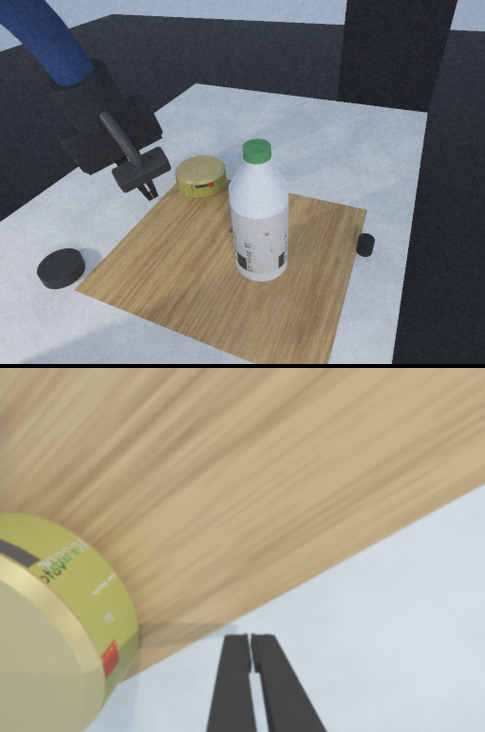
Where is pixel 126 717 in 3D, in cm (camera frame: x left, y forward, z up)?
(5.6, 16.6, -8.1)

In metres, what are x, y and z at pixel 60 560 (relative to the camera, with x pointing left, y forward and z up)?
(0.058, 0.110, -0.003)

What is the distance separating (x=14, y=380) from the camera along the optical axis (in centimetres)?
10.9

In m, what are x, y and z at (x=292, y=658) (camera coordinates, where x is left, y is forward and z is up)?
(-0.019, 0.135, -0.042)

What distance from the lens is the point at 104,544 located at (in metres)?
0.128

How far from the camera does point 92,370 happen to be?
10.4 cm

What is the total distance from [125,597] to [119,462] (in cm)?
4.8

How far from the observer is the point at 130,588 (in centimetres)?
13.4

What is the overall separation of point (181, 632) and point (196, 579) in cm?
2.6

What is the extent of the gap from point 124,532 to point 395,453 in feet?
0.297

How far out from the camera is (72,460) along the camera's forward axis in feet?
0.383

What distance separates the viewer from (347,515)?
10.9 centimetres

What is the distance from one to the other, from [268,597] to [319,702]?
0.052 metres

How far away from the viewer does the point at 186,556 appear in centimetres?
12.4

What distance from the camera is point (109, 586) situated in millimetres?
121

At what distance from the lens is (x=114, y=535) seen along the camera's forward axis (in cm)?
12.6

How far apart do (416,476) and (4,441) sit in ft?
0.435
